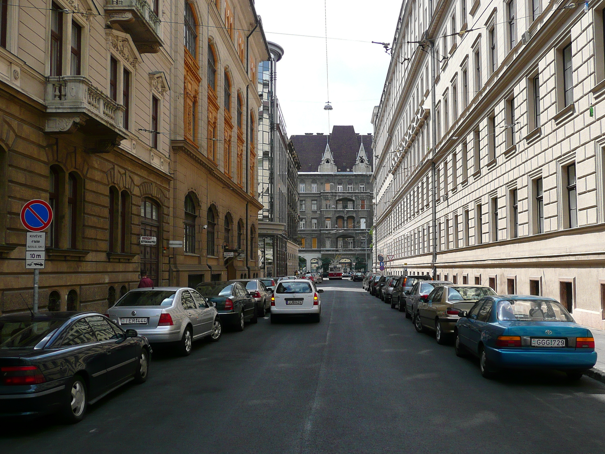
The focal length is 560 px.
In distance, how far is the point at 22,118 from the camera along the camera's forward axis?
45.5 feet

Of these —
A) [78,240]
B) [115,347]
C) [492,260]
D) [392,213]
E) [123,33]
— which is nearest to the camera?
[115,347]

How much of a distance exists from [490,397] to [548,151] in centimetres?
1310

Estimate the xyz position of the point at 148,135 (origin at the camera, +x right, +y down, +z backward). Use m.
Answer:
(-6.26, -3.75, -23.37)

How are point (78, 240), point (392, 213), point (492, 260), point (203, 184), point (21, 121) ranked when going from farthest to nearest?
point (392, 213) > point (203, 184) > point (492, 260) > point (78, 240) > point (21, 121)

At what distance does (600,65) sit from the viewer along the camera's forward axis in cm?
1502

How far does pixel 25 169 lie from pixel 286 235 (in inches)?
2448

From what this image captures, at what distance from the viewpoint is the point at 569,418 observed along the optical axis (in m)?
6.49

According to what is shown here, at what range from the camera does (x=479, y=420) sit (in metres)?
6.39

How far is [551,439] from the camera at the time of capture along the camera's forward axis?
5.61 meters

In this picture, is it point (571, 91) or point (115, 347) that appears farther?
point (571, 91)

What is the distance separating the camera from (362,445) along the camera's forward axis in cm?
551

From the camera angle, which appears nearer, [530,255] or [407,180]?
[530,255]

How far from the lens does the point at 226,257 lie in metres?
37.0

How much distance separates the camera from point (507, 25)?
22784 millimetres

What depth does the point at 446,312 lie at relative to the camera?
43.3 ft

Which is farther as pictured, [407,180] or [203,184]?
[407,180]

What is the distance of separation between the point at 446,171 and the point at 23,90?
1054 inches

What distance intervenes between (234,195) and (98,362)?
109 ft

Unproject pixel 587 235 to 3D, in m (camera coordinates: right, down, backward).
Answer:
(8.11, 0.25, -15.40)

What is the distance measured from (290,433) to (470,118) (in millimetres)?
24837

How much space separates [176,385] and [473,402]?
4.56m

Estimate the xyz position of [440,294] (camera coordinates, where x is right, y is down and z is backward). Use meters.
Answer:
(3.63, 1.77, -14.47)
